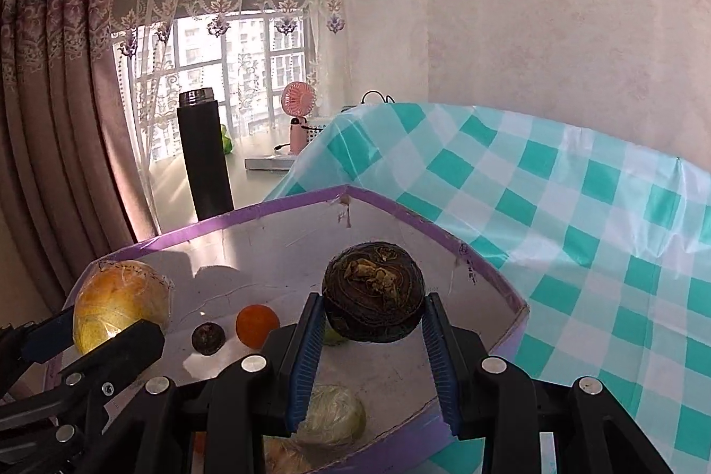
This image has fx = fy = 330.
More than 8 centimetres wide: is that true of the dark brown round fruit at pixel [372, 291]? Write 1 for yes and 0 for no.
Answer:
0
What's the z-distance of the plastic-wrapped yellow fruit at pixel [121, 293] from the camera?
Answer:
The plastic-wrapped yellow fruit at pixel [121, 293] has a depth from the camera of 11.0 centimetres.
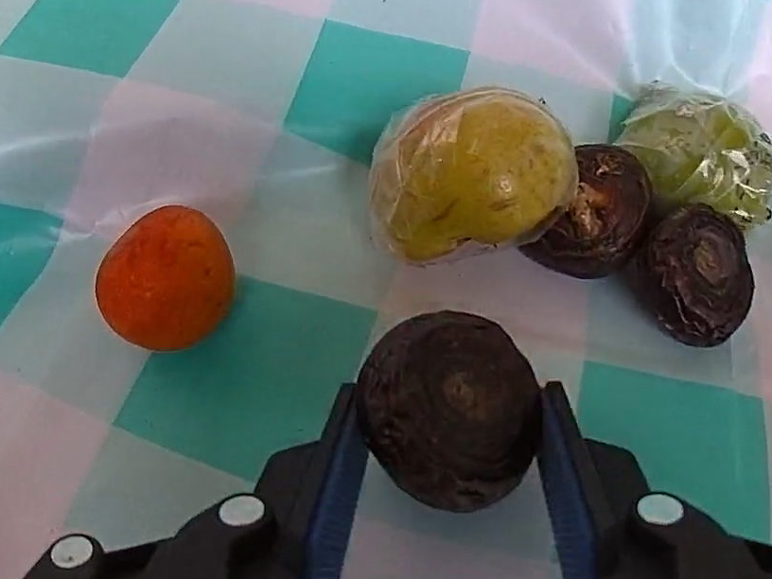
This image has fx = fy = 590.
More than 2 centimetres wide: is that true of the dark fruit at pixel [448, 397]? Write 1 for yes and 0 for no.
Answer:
1
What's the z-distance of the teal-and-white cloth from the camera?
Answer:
The teal-and-white cloth has a depth from the camera of 15.5 centimetres.
